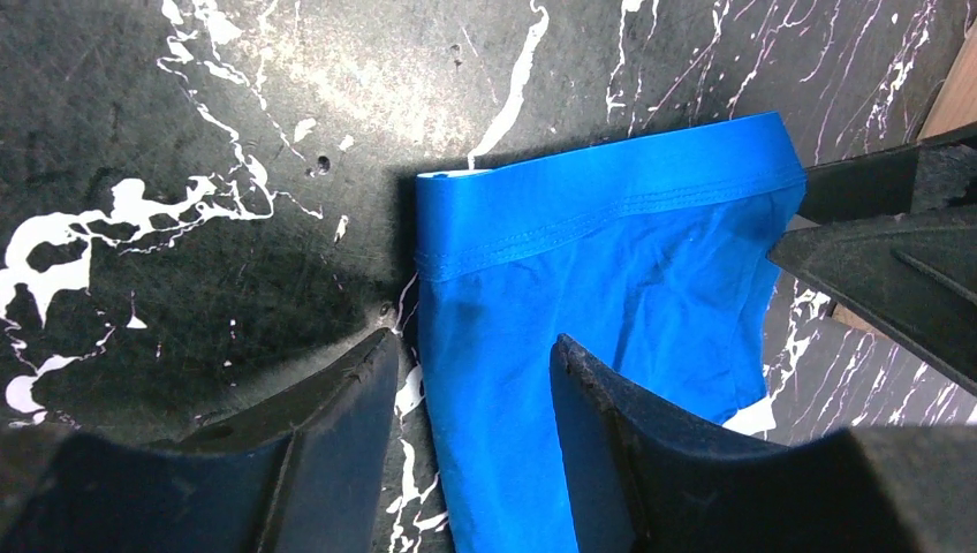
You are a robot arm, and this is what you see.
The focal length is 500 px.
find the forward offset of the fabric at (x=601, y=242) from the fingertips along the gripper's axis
4.6 cm
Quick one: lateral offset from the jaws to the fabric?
4.7 cm right
